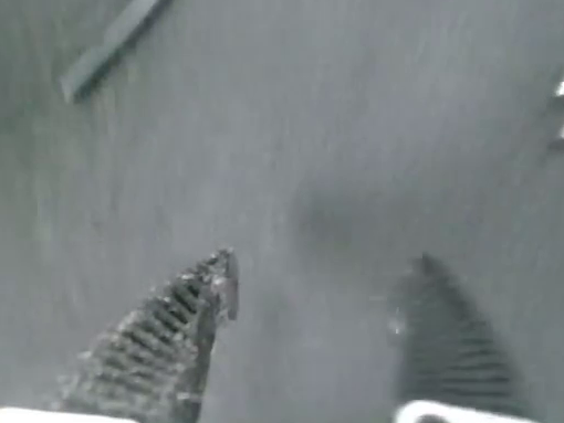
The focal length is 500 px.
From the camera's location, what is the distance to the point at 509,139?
0.487 feet

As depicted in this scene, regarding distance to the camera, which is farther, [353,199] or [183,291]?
[353,199]

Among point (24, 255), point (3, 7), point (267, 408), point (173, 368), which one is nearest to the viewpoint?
point (173, 368)

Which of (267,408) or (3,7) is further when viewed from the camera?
(267,408)

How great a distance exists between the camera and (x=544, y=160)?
5.95 inches

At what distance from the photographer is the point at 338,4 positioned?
13.4cm

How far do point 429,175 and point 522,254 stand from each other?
4.1cm

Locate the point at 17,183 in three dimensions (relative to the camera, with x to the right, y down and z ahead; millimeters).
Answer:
(-76, -8, 144)

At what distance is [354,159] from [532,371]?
9.9 cm

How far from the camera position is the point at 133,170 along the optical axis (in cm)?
14.4

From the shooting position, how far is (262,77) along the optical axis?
0.455 ft

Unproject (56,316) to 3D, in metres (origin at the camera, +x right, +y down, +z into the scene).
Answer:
(-0.070, 0.033, 0.157)

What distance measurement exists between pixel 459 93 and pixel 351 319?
0.077 meters

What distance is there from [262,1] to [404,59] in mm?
42

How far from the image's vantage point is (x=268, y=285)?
0.158 metres

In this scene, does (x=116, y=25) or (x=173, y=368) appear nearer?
(x=173, y=368)

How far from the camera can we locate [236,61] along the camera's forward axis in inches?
5.40

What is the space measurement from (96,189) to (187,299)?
2.22 inches

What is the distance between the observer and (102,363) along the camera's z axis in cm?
9.0

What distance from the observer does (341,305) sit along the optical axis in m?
0.162

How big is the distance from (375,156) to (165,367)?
87 mm

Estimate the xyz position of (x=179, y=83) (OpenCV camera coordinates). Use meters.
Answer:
(-0.028, -0.036, 0.138)

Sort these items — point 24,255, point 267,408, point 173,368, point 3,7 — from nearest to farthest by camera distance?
point 173,368
point 3,7
point 24,255
point 267,408
